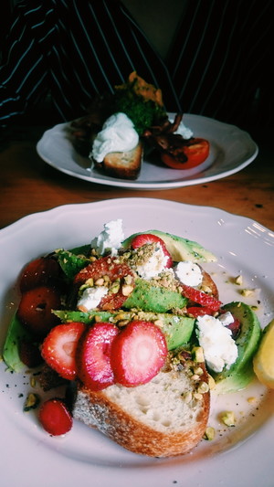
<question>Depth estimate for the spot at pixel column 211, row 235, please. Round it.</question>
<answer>59 centimeters</answer>
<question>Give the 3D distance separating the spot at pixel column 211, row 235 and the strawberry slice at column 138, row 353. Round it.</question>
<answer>20 centimeters</answer>
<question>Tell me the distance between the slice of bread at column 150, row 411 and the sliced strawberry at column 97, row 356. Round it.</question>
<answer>5 centimeters</answer>
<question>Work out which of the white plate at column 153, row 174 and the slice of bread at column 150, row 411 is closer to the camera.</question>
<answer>the slice of bread</answer>
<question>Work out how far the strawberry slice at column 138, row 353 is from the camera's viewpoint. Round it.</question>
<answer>41 centimeters</answer>
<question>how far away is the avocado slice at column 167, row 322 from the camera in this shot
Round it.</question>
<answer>44 centimeters</answer>
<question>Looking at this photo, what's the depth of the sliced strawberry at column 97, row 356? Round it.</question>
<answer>41 centimeters</answer>
